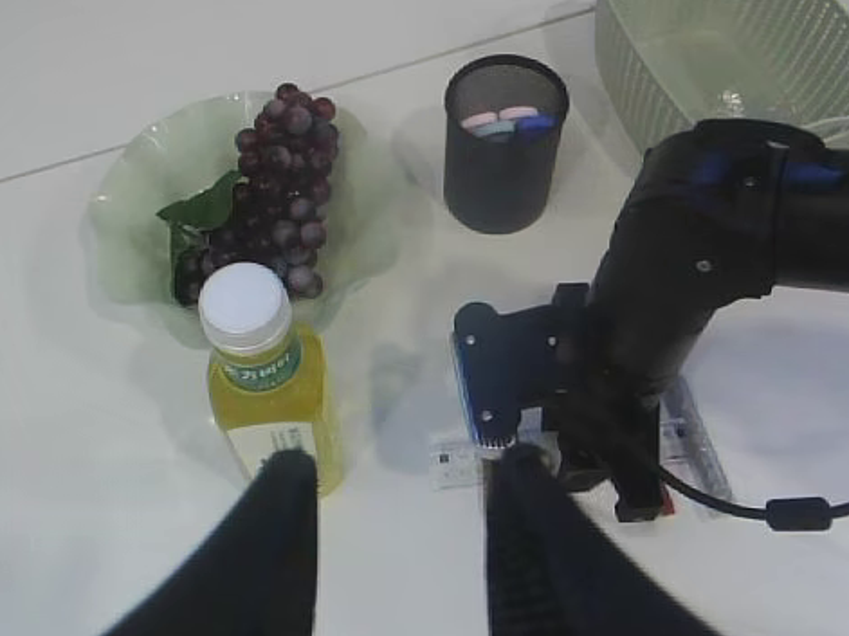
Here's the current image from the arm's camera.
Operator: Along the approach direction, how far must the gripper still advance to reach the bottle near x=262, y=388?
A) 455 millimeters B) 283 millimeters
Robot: B)
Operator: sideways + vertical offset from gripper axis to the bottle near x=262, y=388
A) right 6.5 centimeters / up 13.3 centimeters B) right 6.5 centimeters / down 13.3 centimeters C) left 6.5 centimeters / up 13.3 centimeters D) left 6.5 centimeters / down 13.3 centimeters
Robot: D)
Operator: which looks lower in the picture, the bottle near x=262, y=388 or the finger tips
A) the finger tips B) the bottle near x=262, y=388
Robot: A)
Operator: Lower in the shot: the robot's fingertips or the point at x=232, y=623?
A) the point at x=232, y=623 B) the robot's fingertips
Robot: A)
